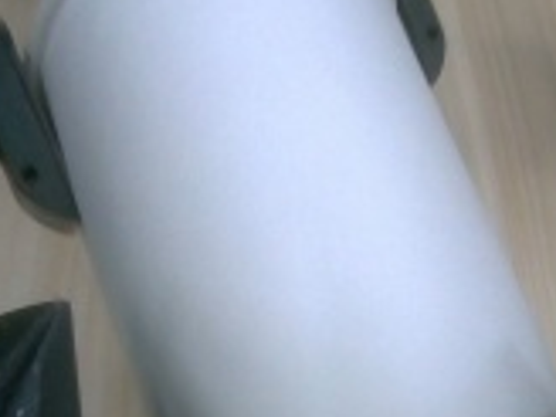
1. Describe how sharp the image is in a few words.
Soft and slightly blurry
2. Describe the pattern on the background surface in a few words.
Light wood grain
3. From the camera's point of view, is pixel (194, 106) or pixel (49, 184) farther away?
Pixel (49, 184)
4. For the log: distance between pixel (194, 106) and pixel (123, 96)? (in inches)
About 0.6 inches
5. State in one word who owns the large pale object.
Unknown
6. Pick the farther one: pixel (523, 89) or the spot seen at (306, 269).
Pixel (523, 89)
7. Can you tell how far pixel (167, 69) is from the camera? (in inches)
About 4.8 inches
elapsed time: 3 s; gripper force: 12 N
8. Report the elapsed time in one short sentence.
The elapsed time is 3 seconds.
